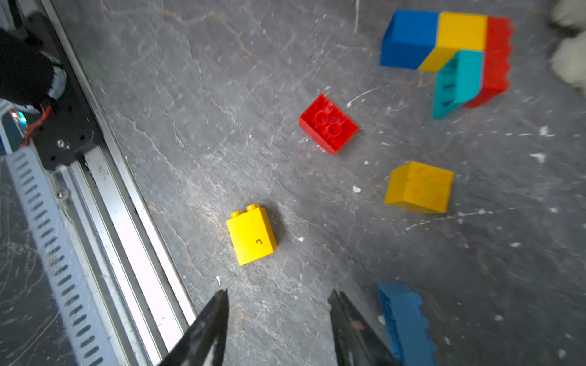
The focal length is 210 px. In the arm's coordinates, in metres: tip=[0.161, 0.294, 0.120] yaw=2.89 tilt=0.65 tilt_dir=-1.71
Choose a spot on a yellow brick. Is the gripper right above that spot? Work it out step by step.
Yellow brick: at (249, 225)
Spot straight below the gripper: (292, 260)
Offset right in the image ≈ -0.035 m
Offset up in the image ≈ 0.030 m
Image right, in the arm's axes = (cos(yaw), sin(yaw)) = (cos(2.89), sin(2.89)) = (-0.969, 0.249)
Image up, in the arm's axes = (-sin(yaw), cos(yaw)) = (-0.249, -0.969)
Move = offset right · image right + offset up · image up = -0.035 · (-0.969, 0.249) + 0.030 · (-0.249, -0.969) = (0.026, -0.038) m
Goal = tip + move = (0.161, 0.294) + (0.026, -0.038) = (0.187, 0.256) m
Length of the move = √(0.026² + (-0.038)²) = 0.046 m
Lined up (within 0.02 m)? 0.046 ≥ 0.02, so no
